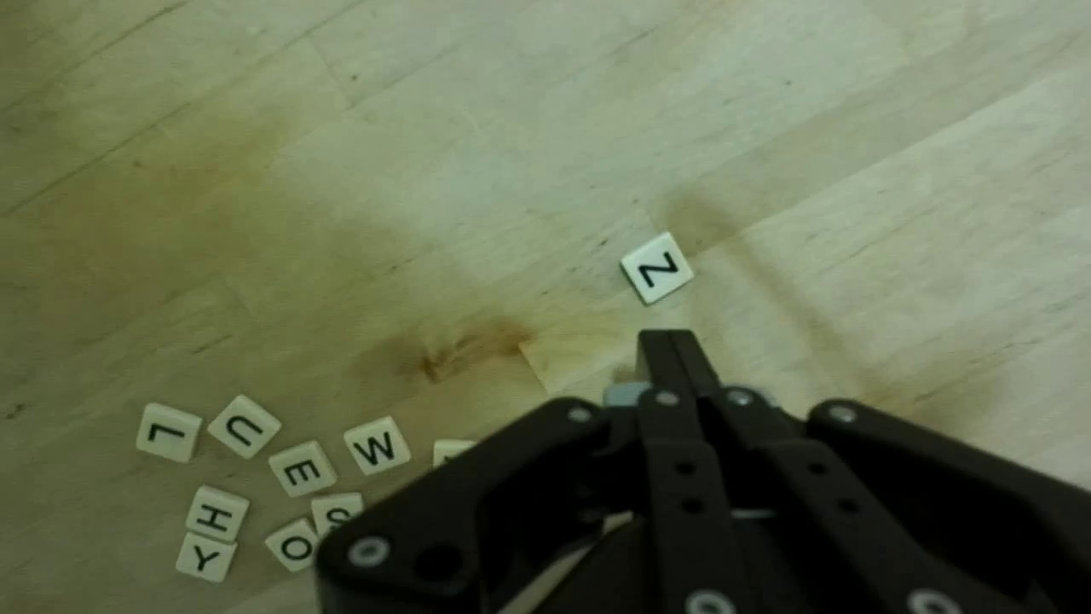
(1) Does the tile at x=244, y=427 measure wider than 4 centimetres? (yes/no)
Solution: No
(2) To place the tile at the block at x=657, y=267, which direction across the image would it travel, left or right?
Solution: Right
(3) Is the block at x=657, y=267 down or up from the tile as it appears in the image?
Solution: Up
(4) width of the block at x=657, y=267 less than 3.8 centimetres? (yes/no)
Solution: Yes
